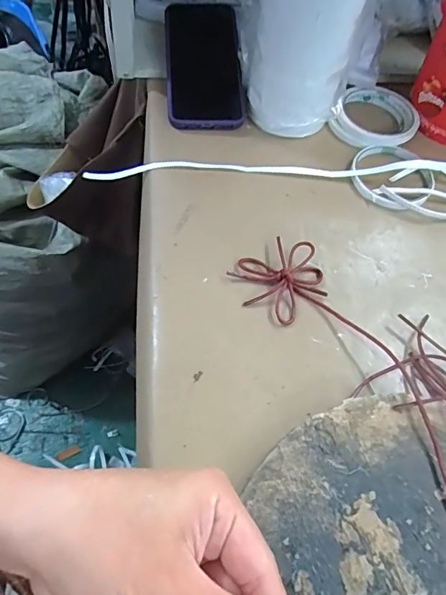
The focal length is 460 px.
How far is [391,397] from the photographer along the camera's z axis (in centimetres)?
32.1

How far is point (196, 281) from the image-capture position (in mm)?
373

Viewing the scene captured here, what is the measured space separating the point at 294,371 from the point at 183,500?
175 millimetres

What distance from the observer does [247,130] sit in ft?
1.552

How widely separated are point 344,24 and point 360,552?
0.393 m

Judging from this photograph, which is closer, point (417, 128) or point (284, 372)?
point (284, 372)

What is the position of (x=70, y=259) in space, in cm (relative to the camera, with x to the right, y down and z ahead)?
(-24.8, -6.2, 74.8)

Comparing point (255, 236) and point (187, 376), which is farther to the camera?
point (255, 236)

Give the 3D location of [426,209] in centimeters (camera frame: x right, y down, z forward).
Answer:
(19.3, -8.3, 43.4)

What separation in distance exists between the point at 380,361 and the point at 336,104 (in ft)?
0.880

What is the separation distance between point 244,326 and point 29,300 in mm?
545

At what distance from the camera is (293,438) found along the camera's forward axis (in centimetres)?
30.1

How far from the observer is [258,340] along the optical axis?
13.93 inches

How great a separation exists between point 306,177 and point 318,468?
0.269 meters

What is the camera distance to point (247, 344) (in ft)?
1.153

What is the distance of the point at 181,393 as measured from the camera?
0.326m

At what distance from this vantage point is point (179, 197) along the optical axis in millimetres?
413

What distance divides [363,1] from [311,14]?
0.046 metres

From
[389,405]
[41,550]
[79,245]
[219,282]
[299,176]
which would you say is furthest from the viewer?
[79,245]

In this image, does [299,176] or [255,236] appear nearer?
[255,236]

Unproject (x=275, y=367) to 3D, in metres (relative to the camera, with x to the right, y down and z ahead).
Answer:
(0.039, 0.052, 0.343)

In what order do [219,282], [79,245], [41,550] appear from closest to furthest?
1. [41,550]
2. [219,282]
3. [79,245]

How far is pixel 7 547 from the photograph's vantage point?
0.556 feet
